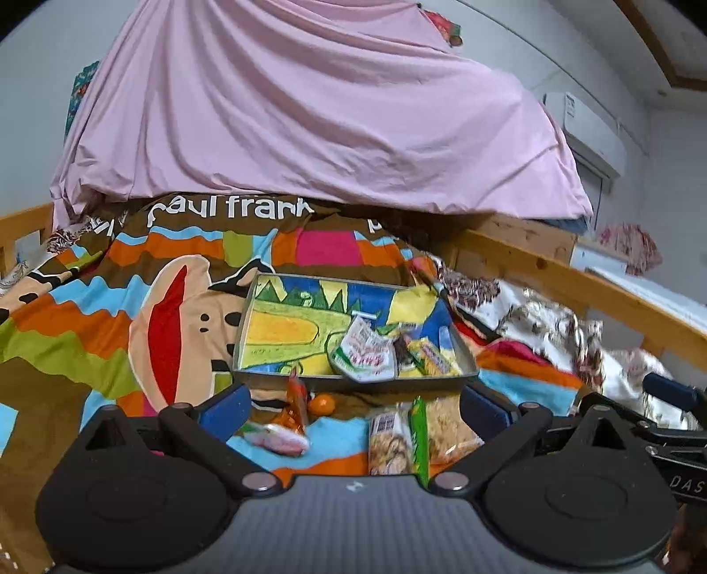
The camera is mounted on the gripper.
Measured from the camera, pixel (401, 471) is 10.8 inches away.
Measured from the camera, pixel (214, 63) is 26.3 inches away.
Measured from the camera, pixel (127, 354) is 13.8 inches away.
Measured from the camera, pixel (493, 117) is 29.0 inches away.
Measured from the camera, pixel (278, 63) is 27.0 inches away.
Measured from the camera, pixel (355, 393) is 16.8 inches away.
